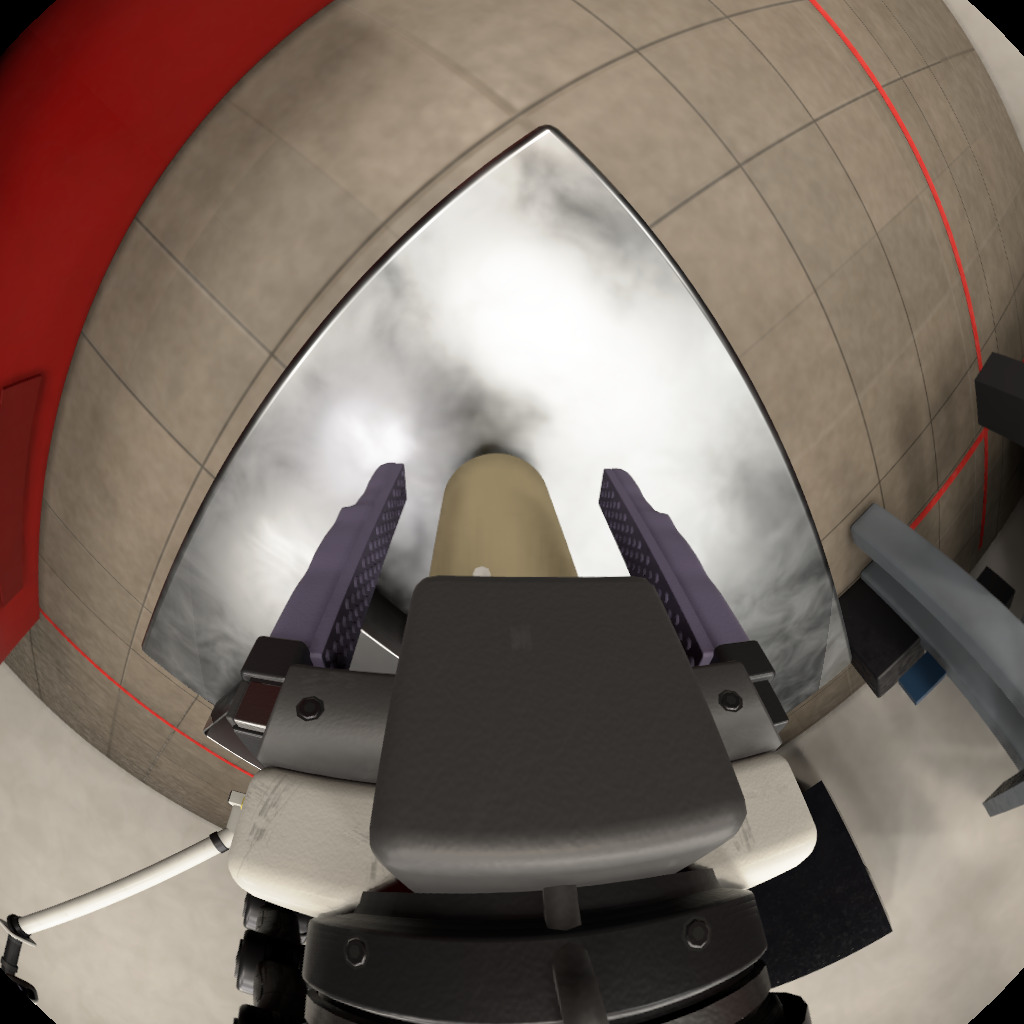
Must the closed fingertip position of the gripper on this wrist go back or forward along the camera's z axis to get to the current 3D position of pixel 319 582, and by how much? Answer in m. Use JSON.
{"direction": "back", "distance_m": 0.075}

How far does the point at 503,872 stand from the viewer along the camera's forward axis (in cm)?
2.2

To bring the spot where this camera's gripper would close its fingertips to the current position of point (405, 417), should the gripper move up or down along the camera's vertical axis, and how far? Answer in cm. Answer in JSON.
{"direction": "up", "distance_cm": 4.9}

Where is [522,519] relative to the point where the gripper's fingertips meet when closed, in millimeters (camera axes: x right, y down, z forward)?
(8, 15, 12)

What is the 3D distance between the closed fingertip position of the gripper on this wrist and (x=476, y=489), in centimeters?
4.5

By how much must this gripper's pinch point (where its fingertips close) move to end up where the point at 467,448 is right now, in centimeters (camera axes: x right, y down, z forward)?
(-2.6, -3.0, 9.8)

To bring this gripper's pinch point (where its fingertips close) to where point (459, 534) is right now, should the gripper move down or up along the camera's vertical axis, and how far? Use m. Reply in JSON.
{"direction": "down", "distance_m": 0.021}

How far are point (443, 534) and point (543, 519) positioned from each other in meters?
0.05

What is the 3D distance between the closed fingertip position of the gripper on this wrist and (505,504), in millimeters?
24

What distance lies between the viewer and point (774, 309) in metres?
0.95

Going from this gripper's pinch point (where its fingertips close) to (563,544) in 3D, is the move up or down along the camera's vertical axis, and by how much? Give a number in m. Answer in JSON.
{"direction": "down", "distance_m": 0.026}

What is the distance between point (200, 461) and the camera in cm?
104.3

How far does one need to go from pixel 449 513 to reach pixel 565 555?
65mm

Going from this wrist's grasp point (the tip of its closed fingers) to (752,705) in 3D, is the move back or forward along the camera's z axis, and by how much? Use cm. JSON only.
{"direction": "back", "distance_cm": 11.2}

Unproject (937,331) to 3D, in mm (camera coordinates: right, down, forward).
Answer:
(1802, -764, 952)

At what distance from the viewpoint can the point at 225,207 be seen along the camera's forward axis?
28.13 inches

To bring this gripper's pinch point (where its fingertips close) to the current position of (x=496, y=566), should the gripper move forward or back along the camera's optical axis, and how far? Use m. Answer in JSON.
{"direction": "back", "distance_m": 0.022}

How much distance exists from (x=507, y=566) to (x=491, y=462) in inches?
4.22

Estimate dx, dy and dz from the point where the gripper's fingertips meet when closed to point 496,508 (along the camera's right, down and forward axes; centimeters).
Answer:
(-0.4, 1.0, 1.9)

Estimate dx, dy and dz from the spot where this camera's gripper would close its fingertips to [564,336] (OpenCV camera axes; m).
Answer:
(0.035, -0.096, 0.069)
